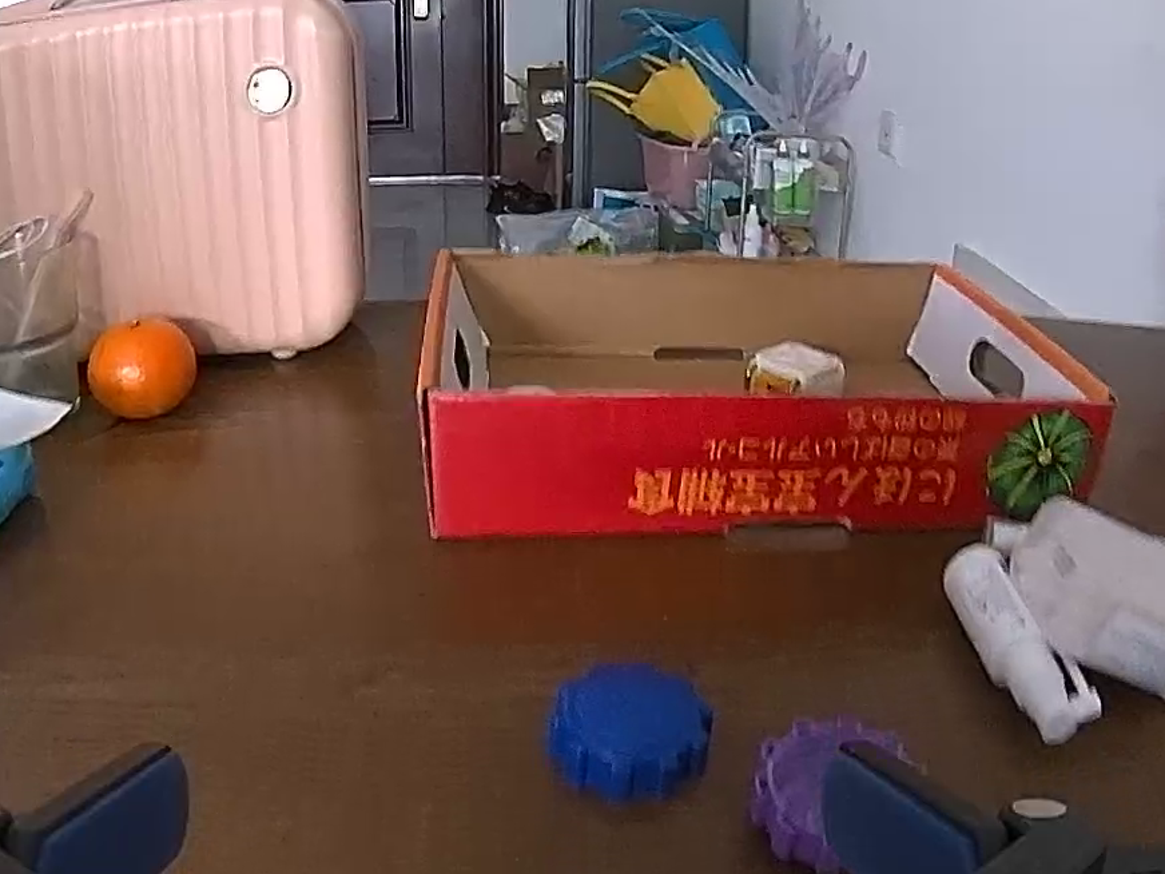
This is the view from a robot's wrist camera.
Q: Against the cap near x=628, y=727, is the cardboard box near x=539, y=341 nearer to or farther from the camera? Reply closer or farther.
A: farther
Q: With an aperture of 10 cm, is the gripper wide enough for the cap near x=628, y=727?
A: yes
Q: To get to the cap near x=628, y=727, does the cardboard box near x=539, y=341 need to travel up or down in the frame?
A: down
